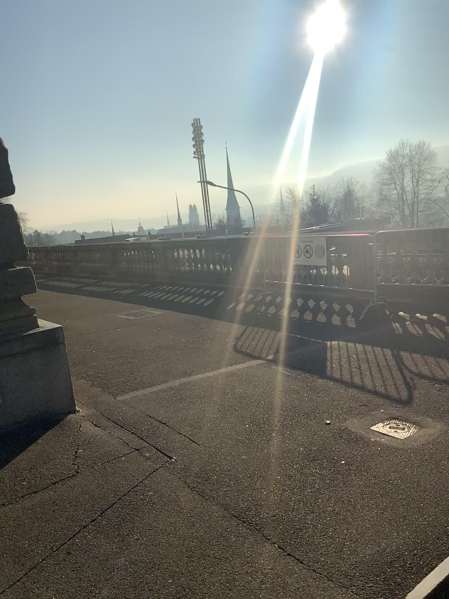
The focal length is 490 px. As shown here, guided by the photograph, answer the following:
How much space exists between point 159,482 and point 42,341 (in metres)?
1.64

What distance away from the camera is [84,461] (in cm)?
317

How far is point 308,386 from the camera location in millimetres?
4336

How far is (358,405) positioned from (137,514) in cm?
193

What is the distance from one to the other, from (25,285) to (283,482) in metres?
2.46

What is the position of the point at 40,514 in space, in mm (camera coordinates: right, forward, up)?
(-968, 2605, -1169)

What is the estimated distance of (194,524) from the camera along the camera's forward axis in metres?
2.44

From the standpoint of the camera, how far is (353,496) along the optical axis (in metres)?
2.58

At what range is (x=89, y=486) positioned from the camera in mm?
2859

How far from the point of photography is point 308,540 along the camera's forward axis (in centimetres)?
226

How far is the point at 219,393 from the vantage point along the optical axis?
4.22 m

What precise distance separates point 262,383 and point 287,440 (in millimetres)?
1151

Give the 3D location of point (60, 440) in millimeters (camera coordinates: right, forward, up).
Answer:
(-1143, 3475, -1033)

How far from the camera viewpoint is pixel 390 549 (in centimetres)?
215

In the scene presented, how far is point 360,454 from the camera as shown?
3.01 m

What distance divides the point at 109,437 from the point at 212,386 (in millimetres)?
1188

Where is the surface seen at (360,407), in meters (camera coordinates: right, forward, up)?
(1.03, 3.71, -0.86)
